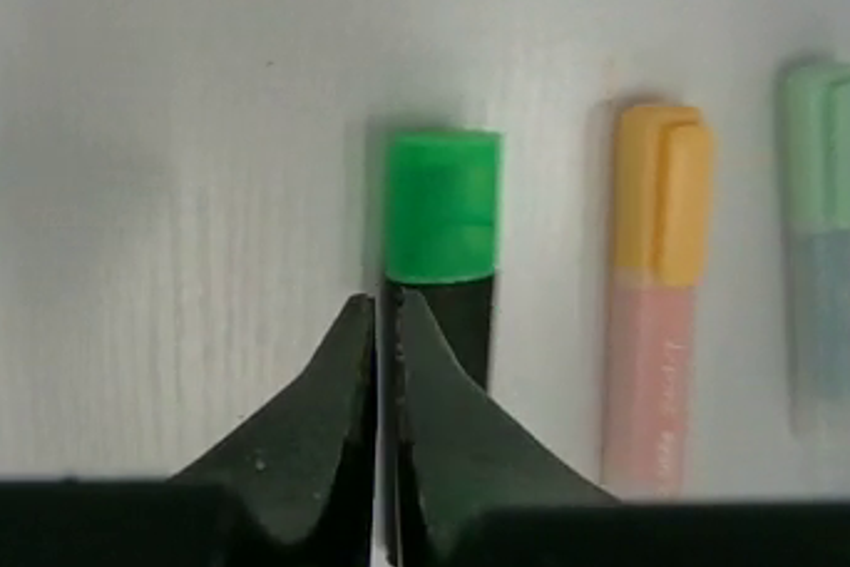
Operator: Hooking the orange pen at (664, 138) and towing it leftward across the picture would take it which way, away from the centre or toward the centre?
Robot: toward the centre
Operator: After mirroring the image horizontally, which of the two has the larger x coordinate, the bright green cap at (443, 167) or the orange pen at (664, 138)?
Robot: the bright green cap
